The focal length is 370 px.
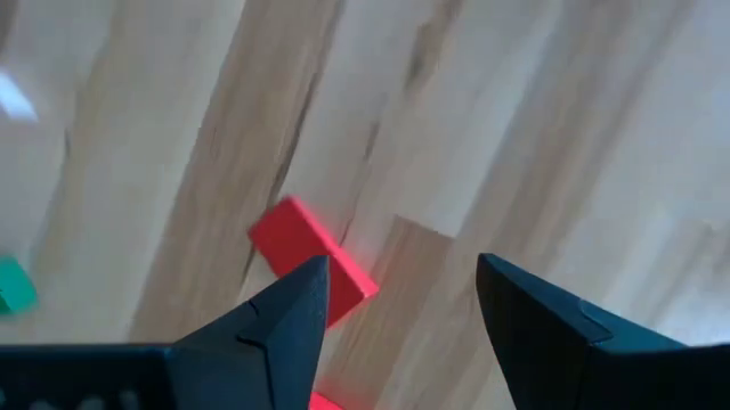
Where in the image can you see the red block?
[313,251]

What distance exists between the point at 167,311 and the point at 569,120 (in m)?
0.22

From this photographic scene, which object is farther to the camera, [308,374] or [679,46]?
[679,46]

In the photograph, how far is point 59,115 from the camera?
164 mm

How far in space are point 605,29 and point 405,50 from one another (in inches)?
3.74

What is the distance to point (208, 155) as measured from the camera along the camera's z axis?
0.559ft

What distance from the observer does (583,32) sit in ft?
0.56

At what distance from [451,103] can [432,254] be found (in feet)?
0.24

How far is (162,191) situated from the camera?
17.2 centimetres

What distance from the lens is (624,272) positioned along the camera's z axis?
0.19 metres

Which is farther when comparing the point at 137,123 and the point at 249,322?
the point at 137,123

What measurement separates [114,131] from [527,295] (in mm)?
182

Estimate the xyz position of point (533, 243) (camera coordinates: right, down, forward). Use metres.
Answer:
(0.082, 0.019, 0.187)

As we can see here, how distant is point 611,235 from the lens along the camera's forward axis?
189 mm

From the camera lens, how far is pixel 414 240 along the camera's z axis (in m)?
0.18

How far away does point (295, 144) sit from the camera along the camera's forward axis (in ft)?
0.56

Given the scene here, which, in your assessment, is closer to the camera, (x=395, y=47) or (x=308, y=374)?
(x=308, y=374)

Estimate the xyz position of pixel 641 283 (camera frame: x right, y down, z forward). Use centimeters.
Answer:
(14.3, 4.1, 19.5)
